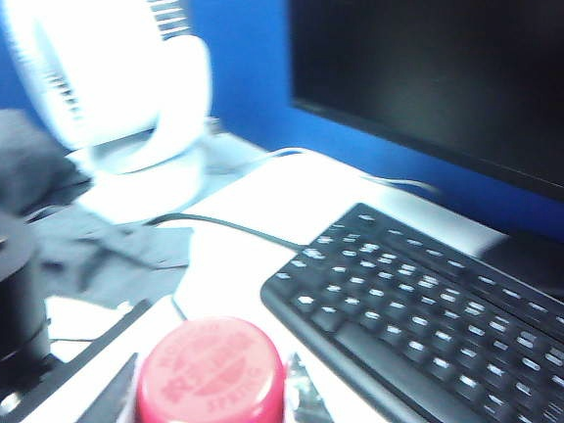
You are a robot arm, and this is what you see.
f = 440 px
> How far must I translate sideways so my jaws align with the keyboard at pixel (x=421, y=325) in mm? No need to be exact. Digits only. Count right as positive.
130
> Is the keyboard still farther away than 90 millimeters along the line the tool tip is pointing?
Yes
> Which is closer to the manipulator's fingertips, the grey cloth at pixel (x=3, y=165) or the red cap?
red cap
